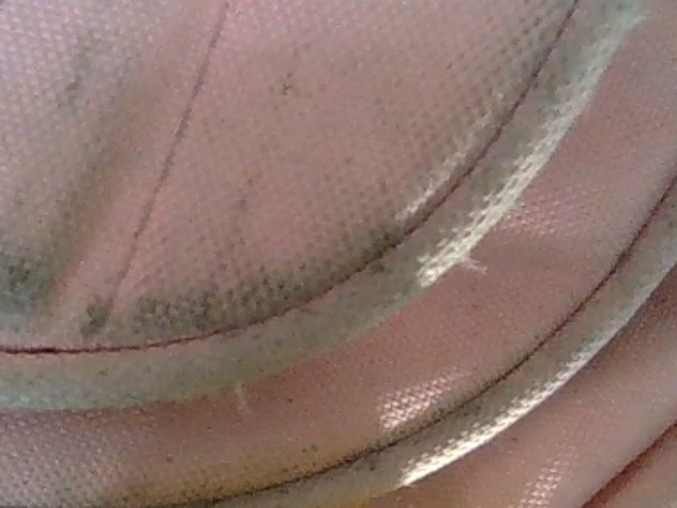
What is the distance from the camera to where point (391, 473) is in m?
0.077

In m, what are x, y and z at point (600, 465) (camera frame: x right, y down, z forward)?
(0.036, 0.029, 0.100)

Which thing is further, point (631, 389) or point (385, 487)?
point (631, 389)

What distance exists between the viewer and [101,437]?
0.068 meters

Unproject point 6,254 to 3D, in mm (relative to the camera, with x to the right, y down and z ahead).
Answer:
(-30, 0, 62)

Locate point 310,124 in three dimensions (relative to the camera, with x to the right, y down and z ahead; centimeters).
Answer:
(-0.3, -1.2, 6.8)

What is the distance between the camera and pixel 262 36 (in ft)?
0.224

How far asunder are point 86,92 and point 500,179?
1.57 inches

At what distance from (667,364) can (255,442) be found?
0.191ft

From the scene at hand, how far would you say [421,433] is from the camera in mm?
79

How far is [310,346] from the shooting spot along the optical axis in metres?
0.068

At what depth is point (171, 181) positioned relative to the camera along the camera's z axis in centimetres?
6.6

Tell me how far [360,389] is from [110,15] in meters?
0.045

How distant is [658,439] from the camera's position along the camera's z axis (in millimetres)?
103

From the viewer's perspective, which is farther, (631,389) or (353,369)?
(631,389)

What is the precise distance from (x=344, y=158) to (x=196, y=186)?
0.047 feet

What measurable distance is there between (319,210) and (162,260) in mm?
16

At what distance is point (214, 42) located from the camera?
6.8 centimetres

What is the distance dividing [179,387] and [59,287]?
0.048 ft

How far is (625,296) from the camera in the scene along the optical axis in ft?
0.276

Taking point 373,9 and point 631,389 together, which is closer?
point 373,9
